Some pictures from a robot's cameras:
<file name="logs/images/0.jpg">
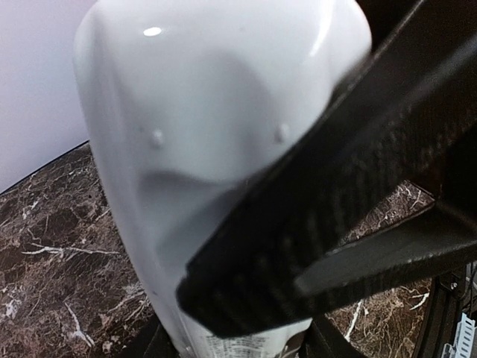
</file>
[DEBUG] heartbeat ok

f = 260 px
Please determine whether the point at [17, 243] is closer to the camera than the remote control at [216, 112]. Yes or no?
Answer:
No.
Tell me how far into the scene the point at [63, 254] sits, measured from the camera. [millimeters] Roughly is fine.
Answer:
Approx. 307 millimeters.
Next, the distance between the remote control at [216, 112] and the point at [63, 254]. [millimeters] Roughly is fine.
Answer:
Approx. 384 millimeters.
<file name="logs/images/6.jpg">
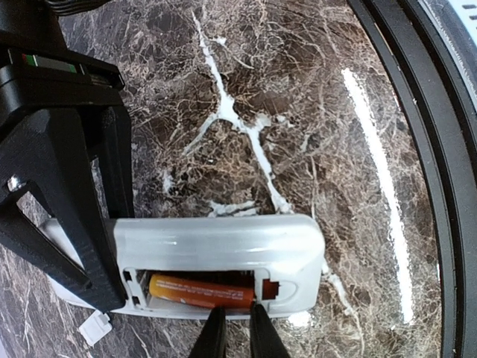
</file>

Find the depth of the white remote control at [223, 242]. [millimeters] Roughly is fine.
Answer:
Approx. 87 millimeters.
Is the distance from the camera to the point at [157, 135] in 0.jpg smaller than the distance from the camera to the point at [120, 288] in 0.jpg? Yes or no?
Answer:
Yes.
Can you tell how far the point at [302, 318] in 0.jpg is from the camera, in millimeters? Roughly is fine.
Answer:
Approx. 40 millimeters.
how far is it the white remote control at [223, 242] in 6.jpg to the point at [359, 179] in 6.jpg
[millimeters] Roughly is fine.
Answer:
Approx. 99 millimeters.
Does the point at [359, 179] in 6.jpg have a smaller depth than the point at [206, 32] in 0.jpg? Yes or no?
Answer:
No.
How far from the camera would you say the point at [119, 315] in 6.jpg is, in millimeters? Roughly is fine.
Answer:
Approx. 192 millimeters.
